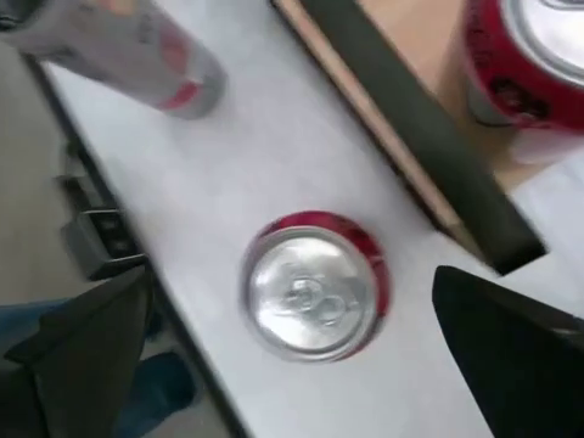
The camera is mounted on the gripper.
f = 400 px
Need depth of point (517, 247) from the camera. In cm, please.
8.5
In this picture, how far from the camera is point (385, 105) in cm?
9.2
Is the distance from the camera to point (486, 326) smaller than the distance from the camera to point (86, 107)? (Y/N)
Y
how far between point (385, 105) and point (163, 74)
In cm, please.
17.8
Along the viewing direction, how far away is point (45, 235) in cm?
131.8
